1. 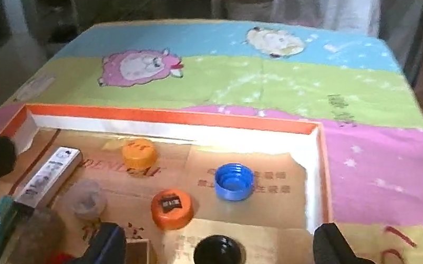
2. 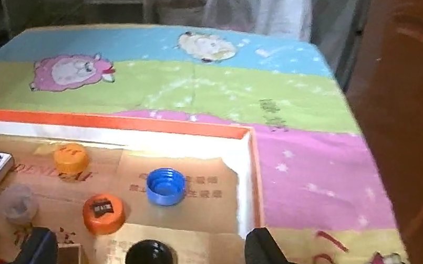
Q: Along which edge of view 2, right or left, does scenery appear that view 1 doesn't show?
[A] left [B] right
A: [B]
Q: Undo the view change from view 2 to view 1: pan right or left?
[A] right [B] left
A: [A]
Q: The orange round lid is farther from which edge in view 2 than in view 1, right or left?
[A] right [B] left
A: [A]
